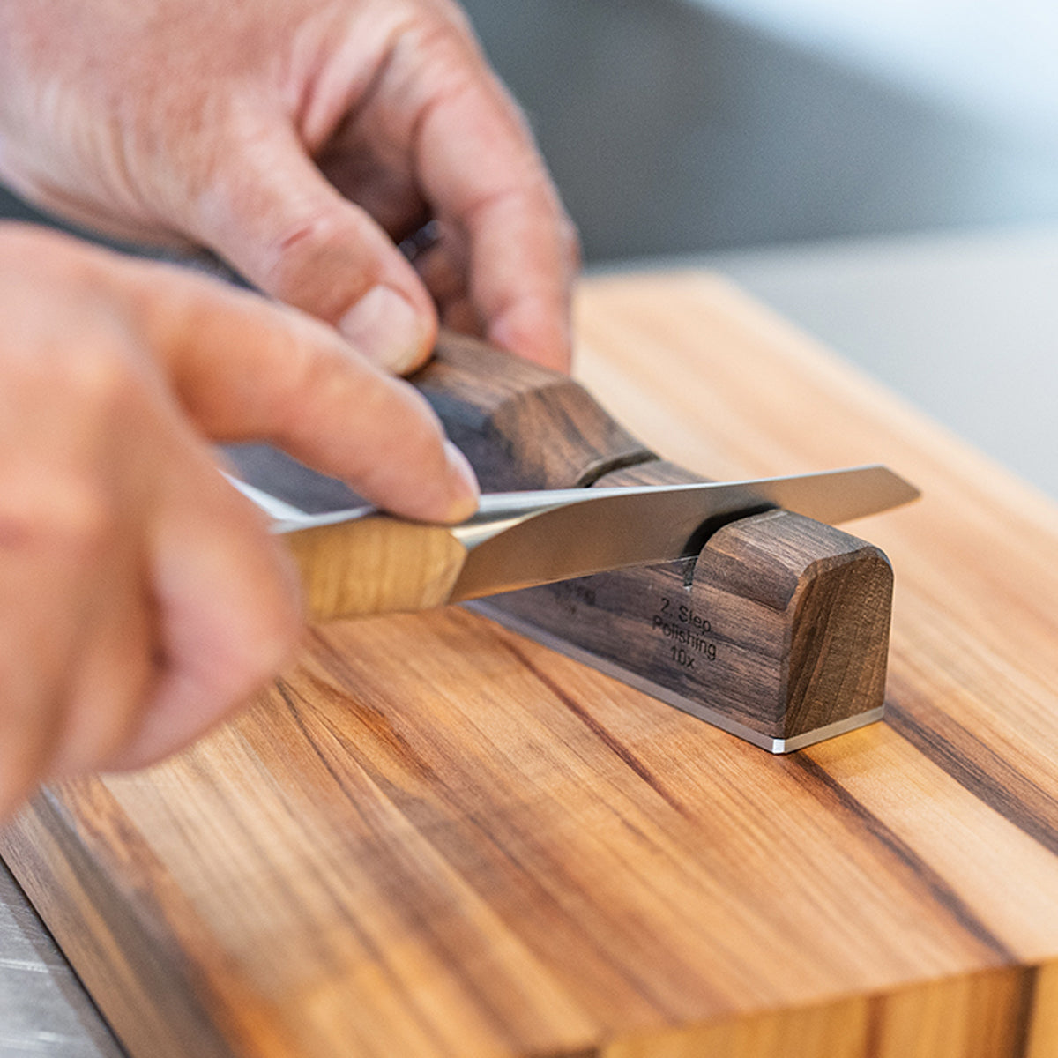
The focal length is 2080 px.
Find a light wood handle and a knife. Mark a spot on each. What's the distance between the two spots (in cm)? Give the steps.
Light wood handle: pixel (375, 566), depth ≈ 38.8 cm
Knife: pixel (544, 534), depth ≈ 41.5 cm
Offset across the image ≈ 3.2 cm
Depth offset = 41.5 - 38.8 = 2.7 cm
Distance = √(offset across the image² + depth offset²) = √(3.2² + 2.7²) = 4.2 cm
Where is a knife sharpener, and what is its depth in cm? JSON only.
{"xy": [688, 614], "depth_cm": 45.0}
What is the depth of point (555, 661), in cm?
47.7
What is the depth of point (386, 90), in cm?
60.9
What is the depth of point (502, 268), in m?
0.598
